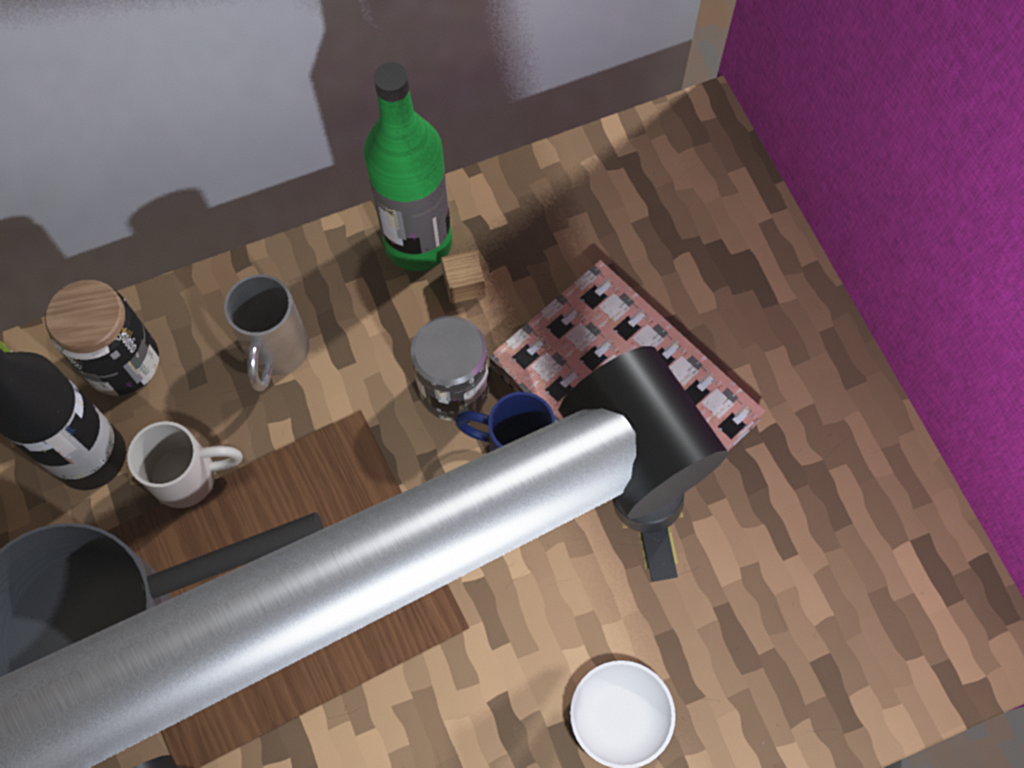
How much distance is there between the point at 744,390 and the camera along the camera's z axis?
4.062ft

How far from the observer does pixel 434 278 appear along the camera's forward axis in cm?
128.8

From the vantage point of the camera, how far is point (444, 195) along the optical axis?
3.916ft

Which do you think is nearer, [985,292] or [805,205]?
[985,292]

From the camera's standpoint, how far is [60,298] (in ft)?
3.752

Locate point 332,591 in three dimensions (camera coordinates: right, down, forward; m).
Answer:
(-0.094, 0.109, 0.612)

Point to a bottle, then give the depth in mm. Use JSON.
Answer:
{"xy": [407, 176], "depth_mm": 1114}

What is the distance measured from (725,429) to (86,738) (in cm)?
77.7

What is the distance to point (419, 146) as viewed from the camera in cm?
109.9

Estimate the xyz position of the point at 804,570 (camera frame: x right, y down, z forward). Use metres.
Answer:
(0.292, 0.186, 1.167)

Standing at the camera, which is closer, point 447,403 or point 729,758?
point 729,758

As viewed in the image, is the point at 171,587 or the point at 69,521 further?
the point at 69,521

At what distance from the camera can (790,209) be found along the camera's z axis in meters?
1.318

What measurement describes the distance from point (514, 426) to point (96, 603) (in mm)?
452

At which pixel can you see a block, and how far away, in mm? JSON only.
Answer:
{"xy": [463, 276], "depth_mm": 1246}

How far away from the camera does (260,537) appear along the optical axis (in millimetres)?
1063

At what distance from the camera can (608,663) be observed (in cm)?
110.9

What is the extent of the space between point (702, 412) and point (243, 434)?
1.567 feet

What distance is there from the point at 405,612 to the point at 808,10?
70.7cm
